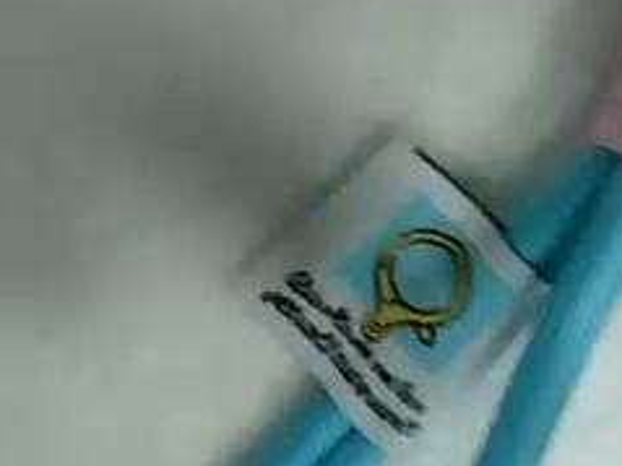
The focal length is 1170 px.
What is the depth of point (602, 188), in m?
0.144
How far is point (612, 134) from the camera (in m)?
0.141
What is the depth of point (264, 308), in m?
0.150
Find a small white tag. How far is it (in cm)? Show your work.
Position in the image: (396, 292)
Opposite edges: (318, 210), (476, 379)
Size in the image = √((476 - 318)² + (379 - 210)²) = 231 px
Real size ≈ 3.0 cm
Distance = focal length · real size / size in the image = 1170 · 3.0 / 231 = 15.2 cm
